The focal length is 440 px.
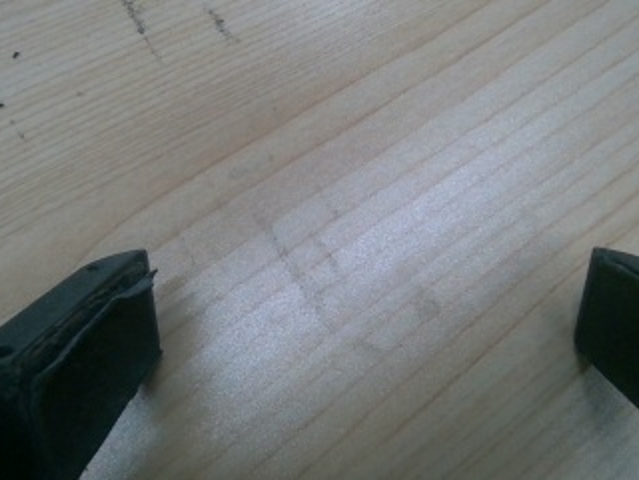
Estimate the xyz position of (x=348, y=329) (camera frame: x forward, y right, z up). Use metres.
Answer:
(0.099, 0.007, -0.020)

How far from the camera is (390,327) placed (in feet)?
0.325

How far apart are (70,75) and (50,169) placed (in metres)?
0.031

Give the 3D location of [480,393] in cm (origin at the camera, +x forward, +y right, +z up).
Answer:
(9.4, 3.5, -3.3)

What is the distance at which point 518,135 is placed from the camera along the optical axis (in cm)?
11.6

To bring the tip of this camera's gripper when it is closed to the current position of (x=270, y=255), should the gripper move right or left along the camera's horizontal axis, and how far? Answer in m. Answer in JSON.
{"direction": "left", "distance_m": 0.022}

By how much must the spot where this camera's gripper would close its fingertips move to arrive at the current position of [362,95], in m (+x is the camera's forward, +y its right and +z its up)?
(0.008, 0.002, 0.048)

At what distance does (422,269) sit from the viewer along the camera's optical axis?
0.104 metres

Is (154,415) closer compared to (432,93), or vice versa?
(154,415)

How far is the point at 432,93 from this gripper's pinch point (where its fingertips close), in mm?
54

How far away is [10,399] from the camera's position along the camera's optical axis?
0.054 meters

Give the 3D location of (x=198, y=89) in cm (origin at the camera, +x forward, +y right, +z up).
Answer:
(12.3, -3.4, 4.3)

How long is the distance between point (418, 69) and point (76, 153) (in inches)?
3.83

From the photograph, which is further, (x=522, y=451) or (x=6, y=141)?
(x=6, y=141)

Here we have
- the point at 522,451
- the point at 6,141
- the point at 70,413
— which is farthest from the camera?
the point at 6,141

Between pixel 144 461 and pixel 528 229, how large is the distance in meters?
0.102

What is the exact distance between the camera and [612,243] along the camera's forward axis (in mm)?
106

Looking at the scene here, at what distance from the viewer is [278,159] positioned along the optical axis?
114mm

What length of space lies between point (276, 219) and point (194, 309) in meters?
0.029

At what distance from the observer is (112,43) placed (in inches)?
5.07

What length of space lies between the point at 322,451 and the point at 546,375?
52mm

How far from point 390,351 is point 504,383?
0.026 metres

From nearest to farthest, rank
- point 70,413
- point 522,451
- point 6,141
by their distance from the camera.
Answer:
point 70,413, point 522,451, point 6,141

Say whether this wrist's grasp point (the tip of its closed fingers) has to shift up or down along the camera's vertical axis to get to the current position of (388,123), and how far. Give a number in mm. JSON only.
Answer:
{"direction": "up", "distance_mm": 39}

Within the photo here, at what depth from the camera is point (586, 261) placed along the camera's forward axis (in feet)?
0.342

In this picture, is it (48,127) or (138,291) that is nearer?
(138,291)

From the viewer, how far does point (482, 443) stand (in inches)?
3.57
